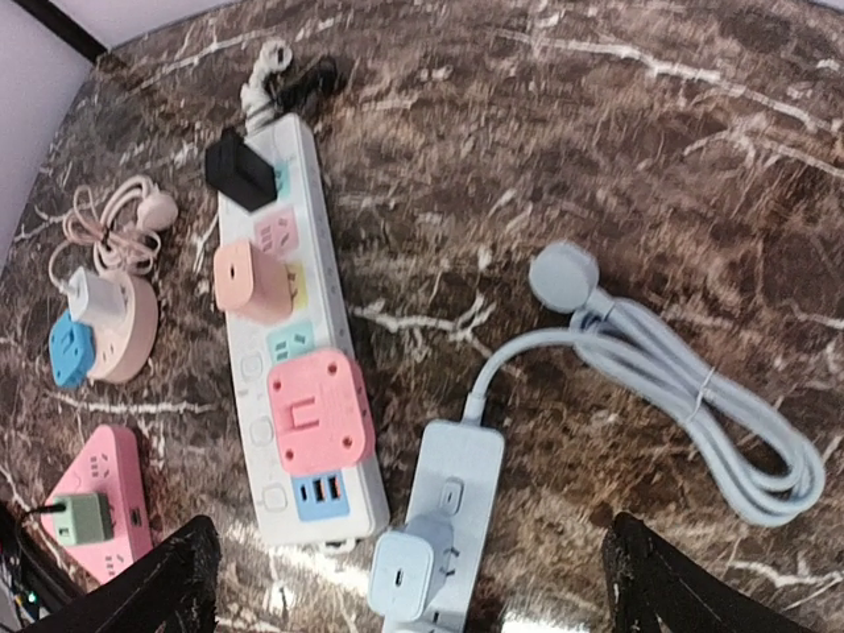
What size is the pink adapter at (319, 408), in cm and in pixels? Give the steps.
Real span ≈ 6.4 cm
Endpoints: (308, 355), (333, 470)
Span in pixels = sqrt((333 - 308)^2 + (470 - 355)^2) = 118 px
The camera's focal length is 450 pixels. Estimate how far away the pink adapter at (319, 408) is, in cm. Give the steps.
Distance = focal length * real span / span in pixels = 450 * 6.4 / 118 = 24.4 cm
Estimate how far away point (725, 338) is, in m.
0.221
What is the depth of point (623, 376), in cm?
21.3
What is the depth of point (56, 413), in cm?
37.7
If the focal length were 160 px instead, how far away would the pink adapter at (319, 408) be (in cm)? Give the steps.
Distance = focal length * real span / span in pixels = 160 * 6.4 / 118 = 8.7 cm
